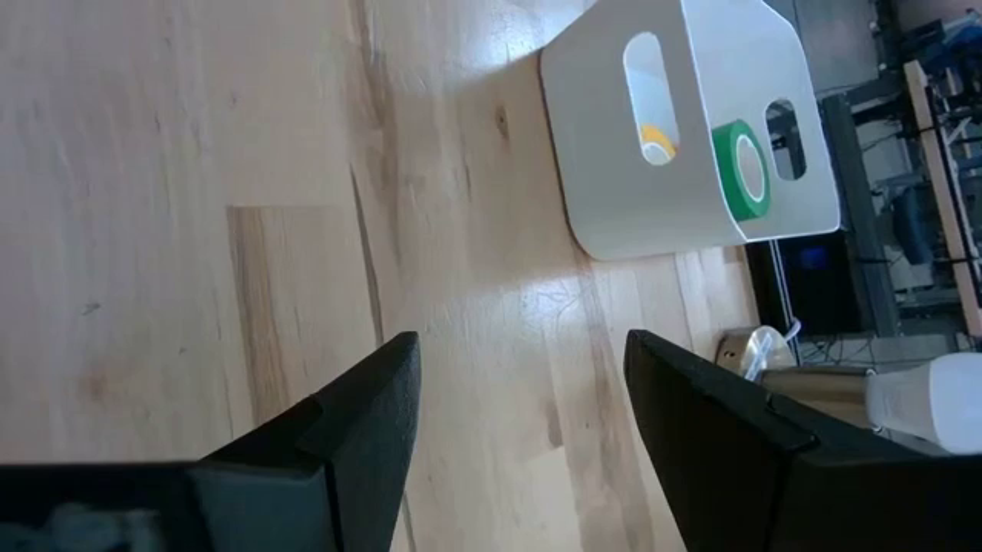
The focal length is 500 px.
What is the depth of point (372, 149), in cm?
18.8
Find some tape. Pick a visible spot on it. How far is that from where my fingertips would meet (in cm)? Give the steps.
Where the fingertips would meet: at (536, 361), depth ≈ 10.9 cm
Tape: at (741, 163), depth ≈ 30.5 cm
Ahead = object depth − fingertip depth = 30.5 − 10.9 = 19.6 cm
Right of the fingertips ≈ 14.6 cm
Down from the fingertips ≈ -8.8 cm
Straight-line distance = √(ahead² + right² + down²) = √(19.6² + 14.6² + (-8.8)²) = 26.0 cm
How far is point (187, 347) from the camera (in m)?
0.137
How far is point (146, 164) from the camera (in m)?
0.137
